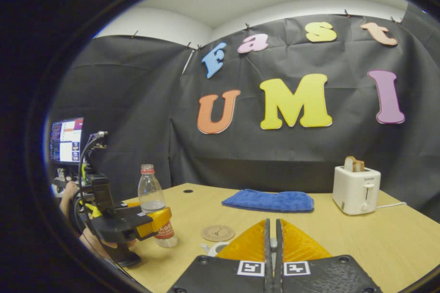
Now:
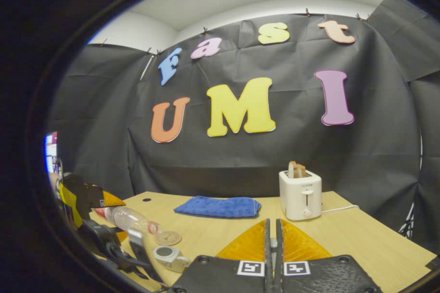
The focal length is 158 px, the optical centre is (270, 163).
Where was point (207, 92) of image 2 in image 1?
[261, 86]
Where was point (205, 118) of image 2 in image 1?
[258, 111]
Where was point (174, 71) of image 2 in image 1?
[221, 65]
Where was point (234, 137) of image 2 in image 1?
[289, 130]
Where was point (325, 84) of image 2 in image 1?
[378, 84]
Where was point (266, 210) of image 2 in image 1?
[318, 205]
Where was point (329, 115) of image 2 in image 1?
[383, 113]
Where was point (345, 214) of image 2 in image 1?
[396, 211]
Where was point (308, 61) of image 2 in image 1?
[358, 60]
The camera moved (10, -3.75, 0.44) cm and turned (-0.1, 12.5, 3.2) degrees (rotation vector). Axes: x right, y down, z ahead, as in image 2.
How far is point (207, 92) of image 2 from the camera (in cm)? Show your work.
In image 1: (261, 86)
Lens distortion: too large to triangulate
Depth by eye ~ 77.2 cm
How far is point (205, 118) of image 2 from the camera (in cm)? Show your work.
In image 1: (258, 111)
Lens distortion: too large to triangulate
Depth by eye ~ 79.4 cm
